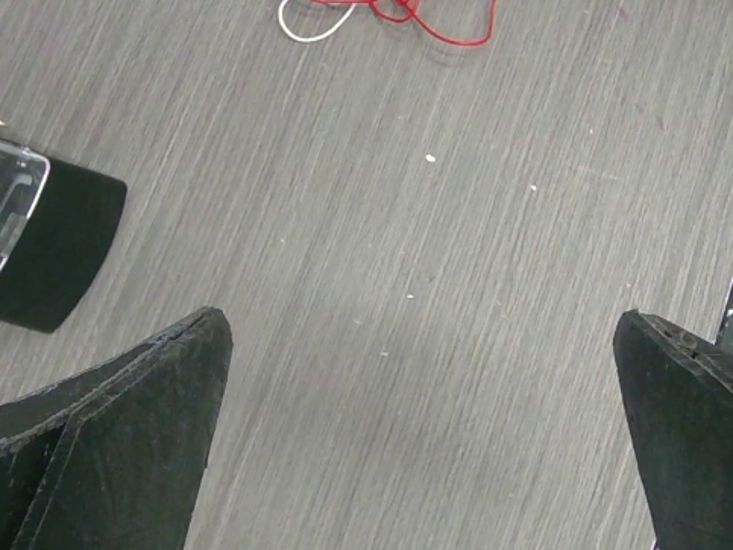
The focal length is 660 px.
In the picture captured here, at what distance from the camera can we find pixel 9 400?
379 mm

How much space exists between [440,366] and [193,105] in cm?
20.8

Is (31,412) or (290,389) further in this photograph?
(290,389)

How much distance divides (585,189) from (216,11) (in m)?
0.244

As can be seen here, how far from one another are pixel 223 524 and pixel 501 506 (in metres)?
0.148

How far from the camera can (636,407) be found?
0.430 feet

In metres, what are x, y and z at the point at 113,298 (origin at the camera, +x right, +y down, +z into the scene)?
(-0.138, 0.012, 0.382)

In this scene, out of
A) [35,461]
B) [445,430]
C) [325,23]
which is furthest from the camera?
[325,23]

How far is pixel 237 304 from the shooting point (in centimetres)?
37.6

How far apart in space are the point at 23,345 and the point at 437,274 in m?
0.230

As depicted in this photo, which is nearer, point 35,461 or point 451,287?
point 35,461

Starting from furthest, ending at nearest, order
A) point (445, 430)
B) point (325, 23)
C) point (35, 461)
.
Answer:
point (325, 23) > point (445, 430) > point (35, 461)

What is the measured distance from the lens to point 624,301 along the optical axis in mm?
361

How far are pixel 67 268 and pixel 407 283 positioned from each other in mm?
178

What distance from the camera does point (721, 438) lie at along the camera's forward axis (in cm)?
9.2

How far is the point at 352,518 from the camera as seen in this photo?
0.360 m

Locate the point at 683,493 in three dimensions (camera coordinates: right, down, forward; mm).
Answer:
(54, 37, 107)

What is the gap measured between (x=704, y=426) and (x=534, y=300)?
0.271 m

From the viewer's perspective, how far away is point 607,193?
368 millimetres

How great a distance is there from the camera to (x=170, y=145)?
0.389m

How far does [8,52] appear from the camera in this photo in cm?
40.2

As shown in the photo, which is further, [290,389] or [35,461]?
[290,389]

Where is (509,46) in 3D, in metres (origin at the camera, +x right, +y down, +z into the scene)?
(0.087, -0.138, 0.382)
